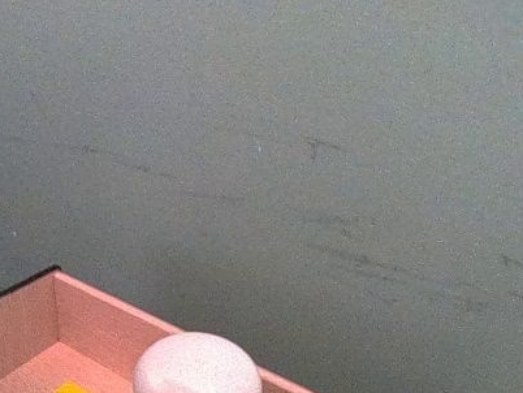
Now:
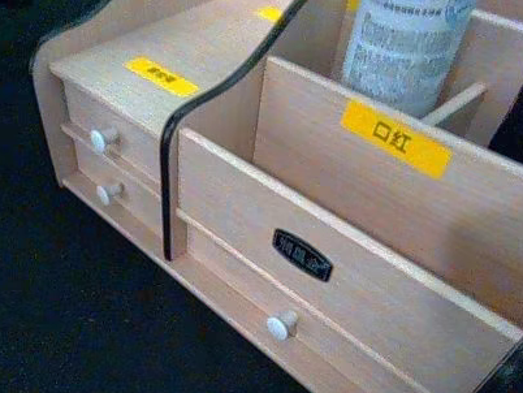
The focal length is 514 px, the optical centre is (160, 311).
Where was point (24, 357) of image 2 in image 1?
out of view
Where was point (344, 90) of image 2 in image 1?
out of view
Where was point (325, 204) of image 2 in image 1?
out of view
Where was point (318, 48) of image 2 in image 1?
out of view
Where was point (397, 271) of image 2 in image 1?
out of view
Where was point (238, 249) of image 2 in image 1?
out of view
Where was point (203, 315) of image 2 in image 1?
out of view
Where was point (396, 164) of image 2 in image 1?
out of view
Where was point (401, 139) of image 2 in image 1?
out of view
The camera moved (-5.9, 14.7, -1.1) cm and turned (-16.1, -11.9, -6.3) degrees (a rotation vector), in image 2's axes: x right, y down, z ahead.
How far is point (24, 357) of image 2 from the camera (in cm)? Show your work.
In image 1: out of view, so can't triangulate
Depth ≈ 26.6 cm
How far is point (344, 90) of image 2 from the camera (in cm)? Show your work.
In image 1: out of view, so can't triangulate
Depth ≈ 22.2 cm
